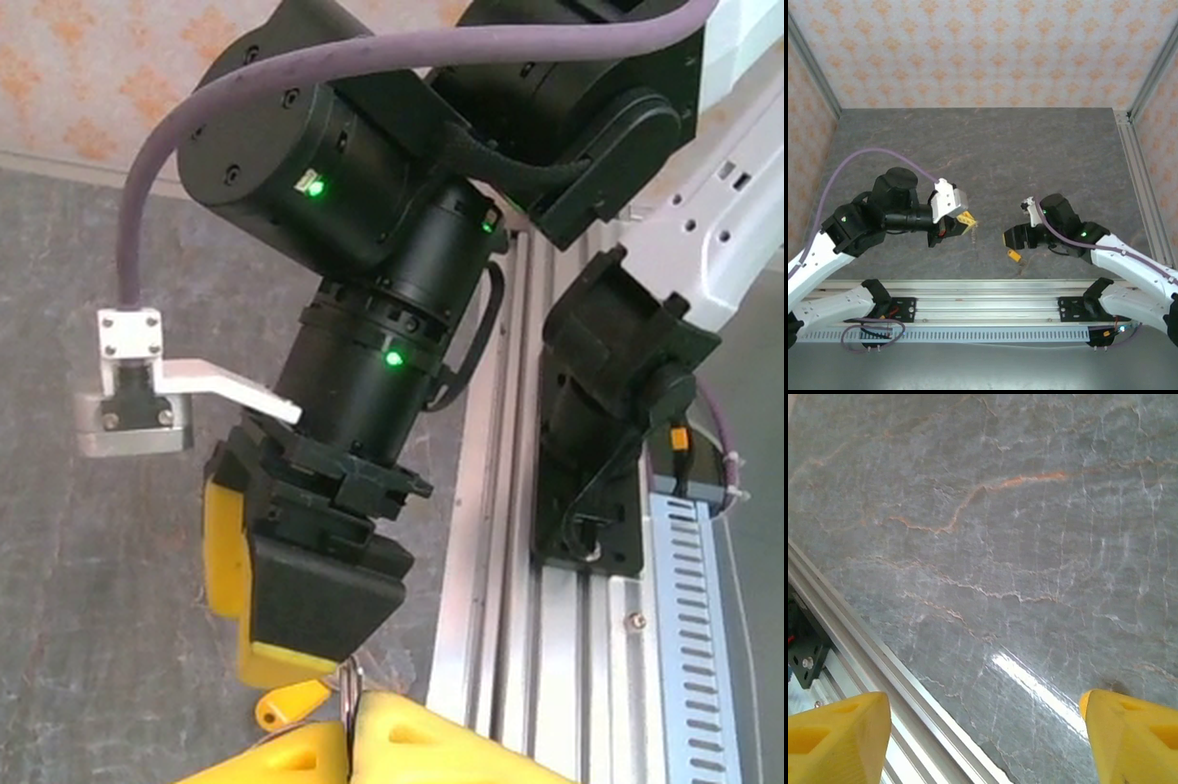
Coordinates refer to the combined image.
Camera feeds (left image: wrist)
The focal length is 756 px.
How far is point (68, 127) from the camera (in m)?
0.77
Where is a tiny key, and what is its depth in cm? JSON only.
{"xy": [290, 704], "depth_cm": 40.1}
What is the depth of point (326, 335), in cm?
27.1
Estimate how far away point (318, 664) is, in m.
0.27
